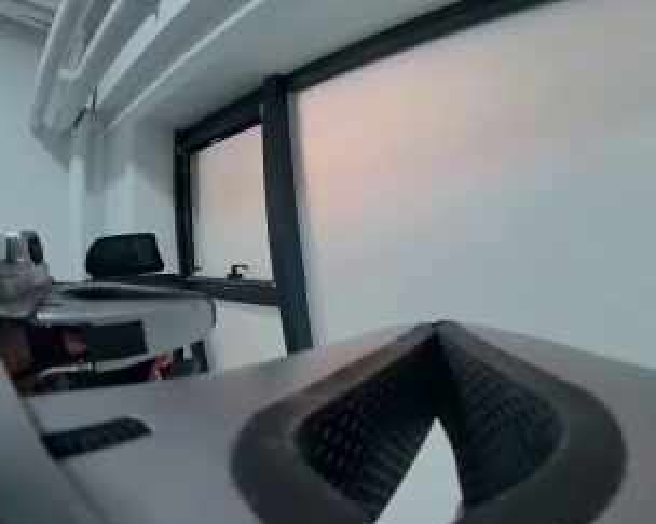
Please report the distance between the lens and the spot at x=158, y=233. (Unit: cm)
190.8 cm
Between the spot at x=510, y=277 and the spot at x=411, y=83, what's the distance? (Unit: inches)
27.4 in
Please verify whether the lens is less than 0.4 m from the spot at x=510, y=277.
No
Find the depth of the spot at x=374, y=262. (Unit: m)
1.134 m
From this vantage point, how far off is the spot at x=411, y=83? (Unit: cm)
92.9 cm
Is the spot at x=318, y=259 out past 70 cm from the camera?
Yes
